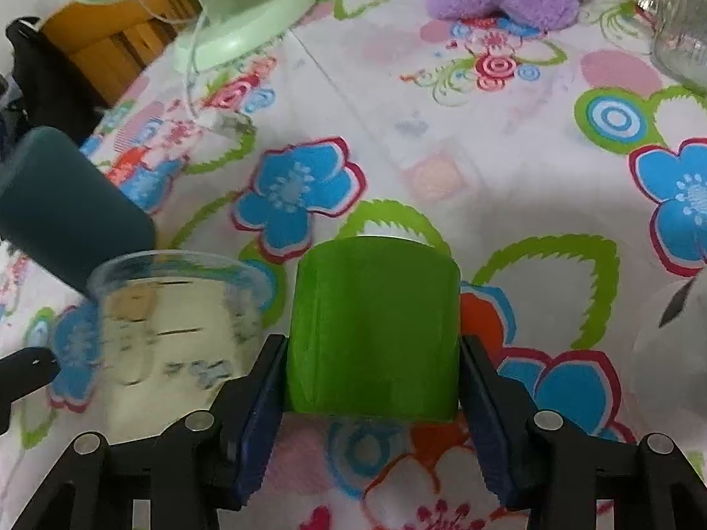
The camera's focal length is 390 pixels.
Query: So in this shot, is the green plastic cup right or left of the teal cylinder?
Result: Right.
Query: Is the green plastic cup under 0.11 meters across? (yes/no)
Result: Yes.
Query: Starting at the teal cylinder in the picture, would you move down or up to reach the green plastic cup?
Result: Down.
Query: To reach the green plastic cup, which is stationary, would the teal cylinder move closer to the camera or farther from the camera?
Result: Closer.
